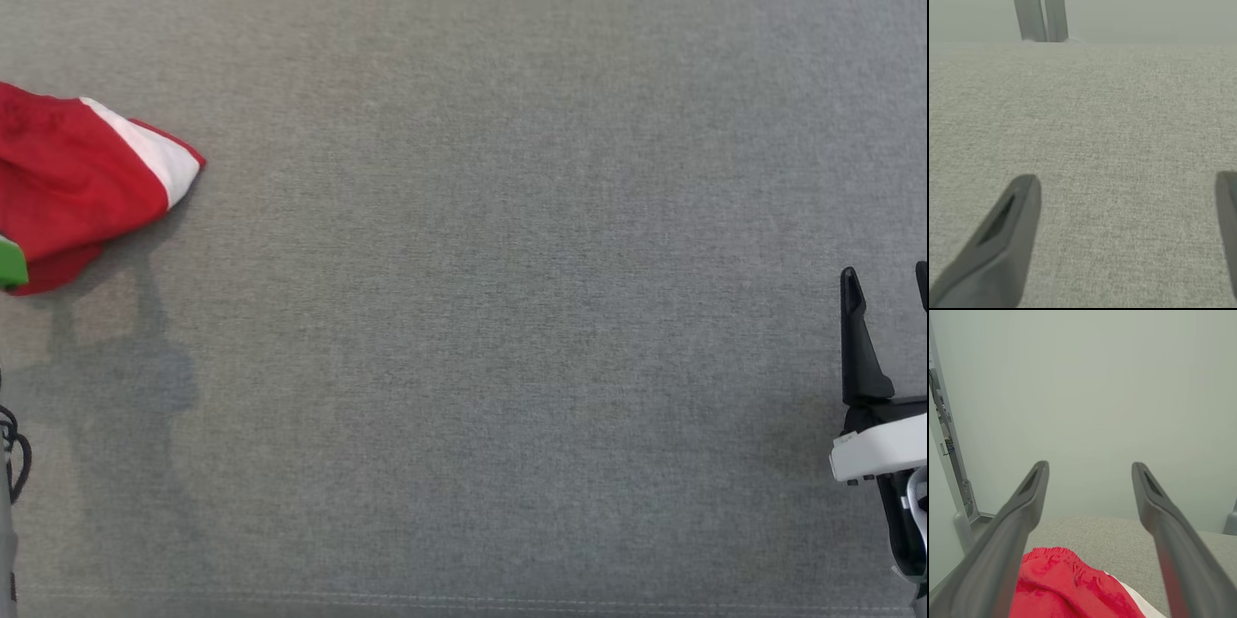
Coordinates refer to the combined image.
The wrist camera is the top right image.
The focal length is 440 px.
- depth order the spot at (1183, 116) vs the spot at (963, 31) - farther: The spot at (963, 31).
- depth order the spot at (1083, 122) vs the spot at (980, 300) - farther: The spot at (1083, 122).
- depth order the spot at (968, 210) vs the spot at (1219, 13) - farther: The spot at (1219, 13).
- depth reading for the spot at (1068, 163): 228 millimetres.
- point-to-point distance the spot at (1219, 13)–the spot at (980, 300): 629 millimetres.
